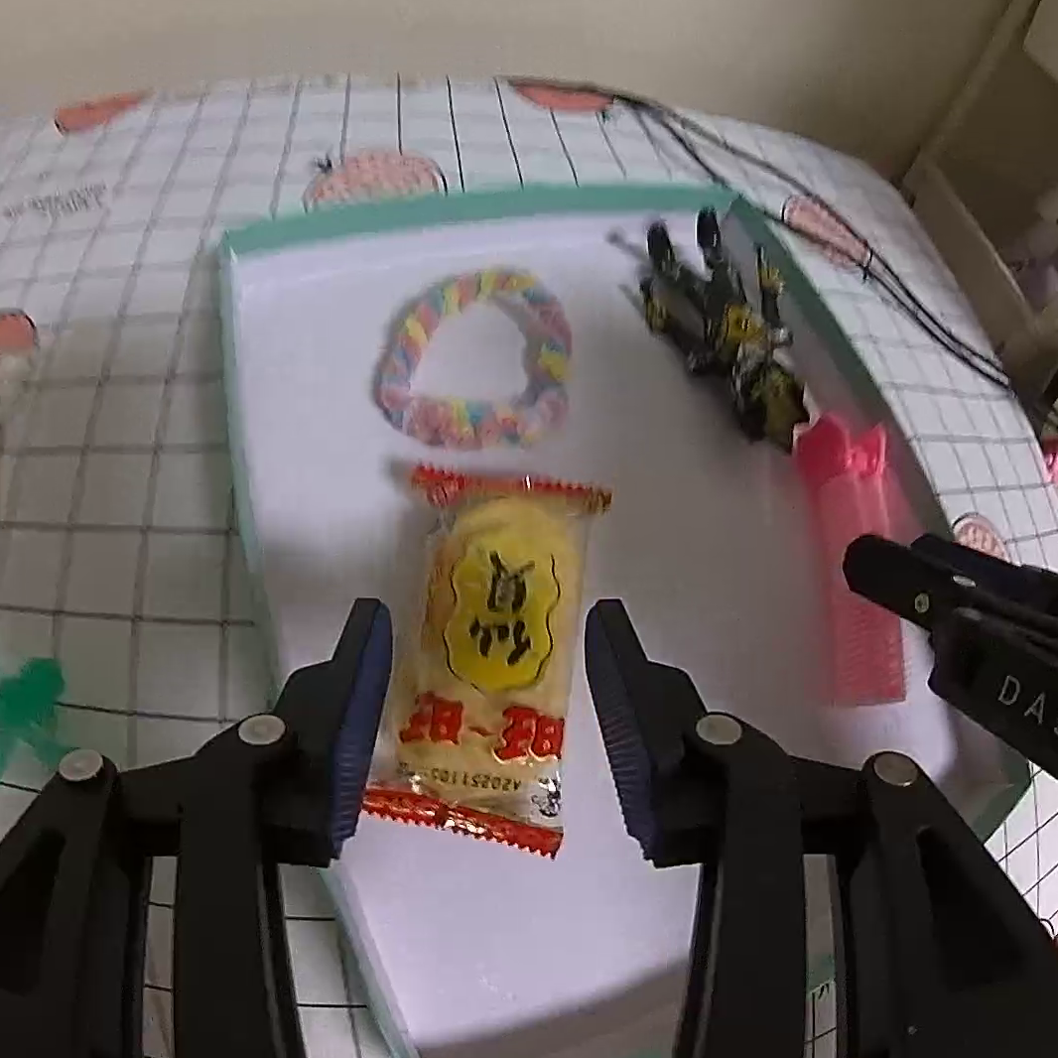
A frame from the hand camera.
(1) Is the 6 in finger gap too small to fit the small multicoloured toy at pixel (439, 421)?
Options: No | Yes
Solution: No
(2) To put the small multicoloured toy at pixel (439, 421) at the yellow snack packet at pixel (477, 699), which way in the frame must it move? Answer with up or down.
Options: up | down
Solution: down
